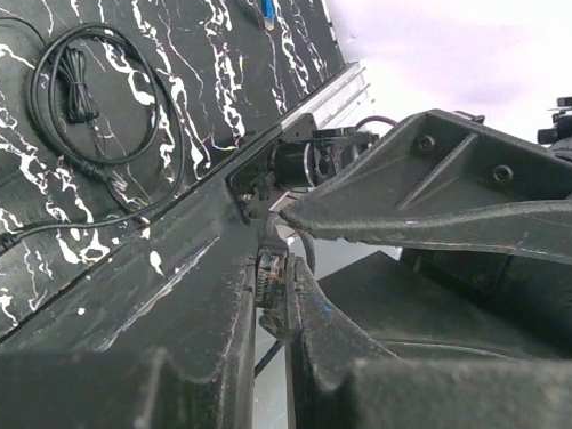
**Question:** How far away does pixel column 110, row 240 sit from the point where this was shot in centimetres? A rough figure will do. Number only.
**Answer:** 46

**Question:** Compute the depth of pixel column 45, row 280 in camera coordinates. Give it in centimetres. A rough figure will do. Number only.
**Answer:** 41

**Question:** What's the 3D distance pixel column 299, row 126 to pixel column 47, row 178 in centimetres? A rough figure will do. Number only.
**Answer:** 37

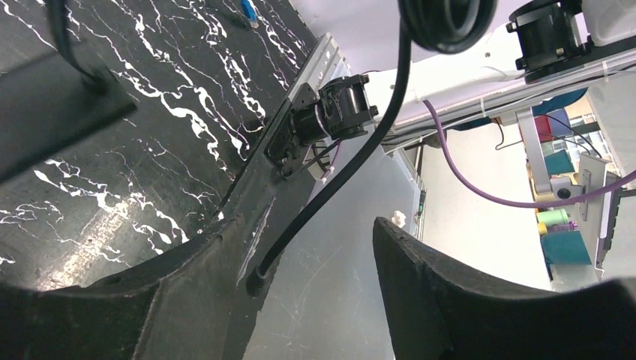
**Question:** How far away does pixel column 441, row 106 sit from the point where this was shot in centimetres? A rough figure will do. Number only.
**Answer:** 75

**Question:** Compute the depth of pixel column 486, row 207 in camera coordinates. Give it in centimetres. A rough figure will do. Number only.
**Answer:** 263

**Question:** What's the 3D distance pixel column 108, row 176 to pixel column 439, row 293 in centimetres? A rough figure will do. Number only.
**Answer:** 33

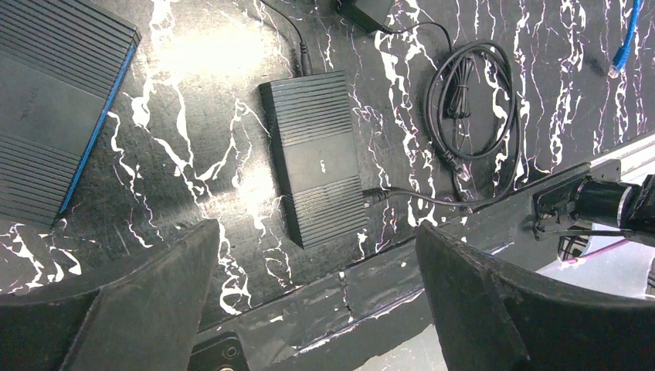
**Question:** How far away does pixel column 185, row 195 sit from the point where this was shot in centimetres? A rough figure will do. Number only.
**Answer:** 26

**Question:** Compute the depth of pixel column 289, row 287 in camera coordinates. Give it in centimetres. A rough figure will do. Number only.
**Answer:** 31

**Question:** What's the 3D distance pixel column 292, row 98 to pixel column 185, row 195 in centimetres? A rough figure will do. Number only.
**Answer:** 11

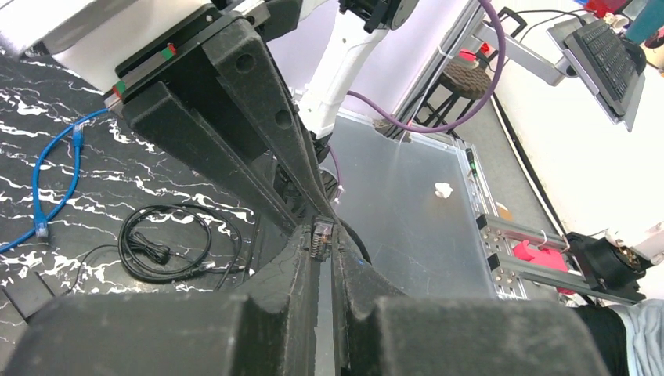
**Question:** How far away does pixel column 217, row 236 sit from the point where this was shot in centimetres? A rough figure will do. Number only.
**Answer:** 55

**Question:** Compute the depth of pixel column 33, row 305 in camera coordinates. Give it in centimetres. A rough figure will do. Number only.
**Answer:** 39

**Question:** What's the 3D distance pixel column 217, row 236 to pixel column 33, row 305 in centimetres? A rough figure will do. Number only.
**Answer:** 24

